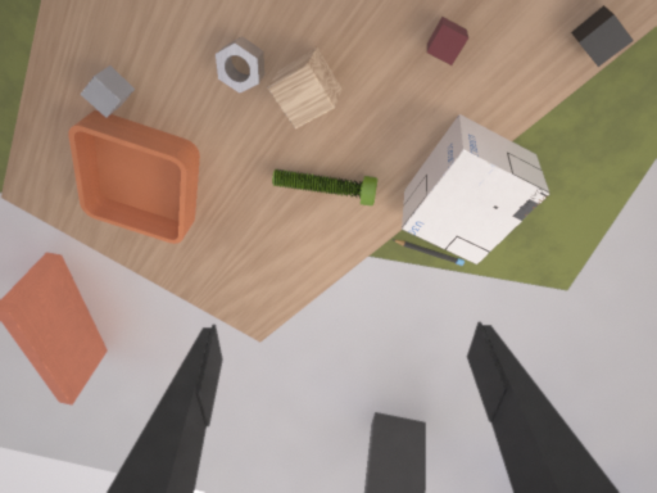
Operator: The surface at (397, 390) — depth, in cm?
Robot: 239.4 centimetres
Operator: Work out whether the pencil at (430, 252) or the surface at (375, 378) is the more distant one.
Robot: the surface at (375, 378)
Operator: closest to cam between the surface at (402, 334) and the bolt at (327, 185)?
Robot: the bolt at (327, 185)
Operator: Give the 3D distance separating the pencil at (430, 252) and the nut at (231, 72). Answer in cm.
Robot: 29.2 centimetres
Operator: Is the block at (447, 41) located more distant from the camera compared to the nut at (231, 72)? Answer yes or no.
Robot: no
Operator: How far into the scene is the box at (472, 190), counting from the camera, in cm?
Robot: 38.0 centimetres
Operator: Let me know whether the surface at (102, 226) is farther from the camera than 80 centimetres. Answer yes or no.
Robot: no
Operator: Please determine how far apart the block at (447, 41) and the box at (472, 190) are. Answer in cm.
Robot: 12.3 centimetres
